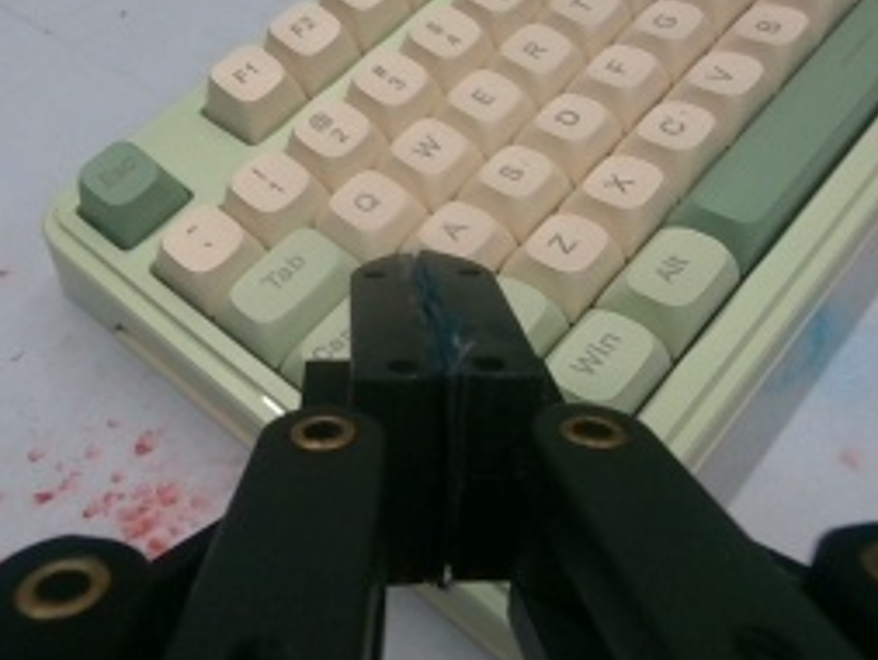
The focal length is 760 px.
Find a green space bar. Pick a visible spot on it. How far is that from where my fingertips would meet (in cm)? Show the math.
Where the fingertips would meet: pixel (408, 335), depth ≈ 10.8 cm
Green space bar: pixel (754, 185), depth ≈ 14.4 cm
Forward = object depth - fingertip depth = 14.4 - 10.8 = 3.6 cm
Right of the fingertips ≈ 6.8 cm
Down from the fingertips ≈ -3.0 cm
Straight-line distance = √(forward² + right² + down²) = √(3.6² + 6.8² + (-3.0)²) = 8.3 cm
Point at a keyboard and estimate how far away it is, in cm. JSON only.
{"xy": [636, 126], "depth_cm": 15.4}
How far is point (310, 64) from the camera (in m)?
0.174
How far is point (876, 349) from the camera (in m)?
0.152
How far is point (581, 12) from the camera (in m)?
0.174
